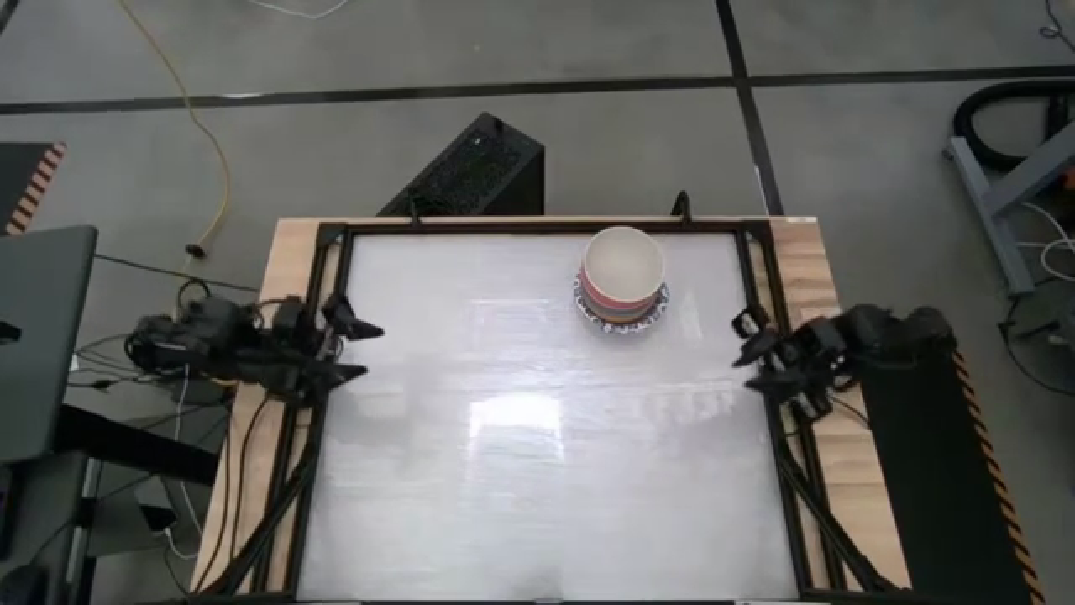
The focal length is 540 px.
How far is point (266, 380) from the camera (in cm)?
90.1
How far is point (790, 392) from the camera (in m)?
0.720
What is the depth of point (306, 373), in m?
0.712
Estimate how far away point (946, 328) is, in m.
0.854
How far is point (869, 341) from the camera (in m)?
0.723
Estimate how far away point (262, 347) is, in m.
0.764
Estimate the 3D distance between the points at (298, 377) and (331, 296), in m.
0.150
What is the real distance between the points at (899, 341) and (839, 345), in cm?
22.2
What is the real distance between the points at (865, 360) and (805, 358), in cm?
11.1
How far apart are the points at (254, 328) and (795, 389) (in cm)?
74.4
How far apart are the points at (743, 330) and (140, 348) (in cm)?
97.9
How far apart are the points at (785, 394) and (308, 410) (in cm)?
65.1
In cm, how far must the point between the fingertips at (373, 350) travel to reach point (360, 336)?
5.6
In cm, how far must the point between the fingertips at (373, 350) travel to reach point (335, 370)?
6.0
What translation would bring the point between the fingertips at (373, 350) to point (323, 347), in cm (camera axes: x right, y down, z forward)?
-7.7, -0.4, 1.2
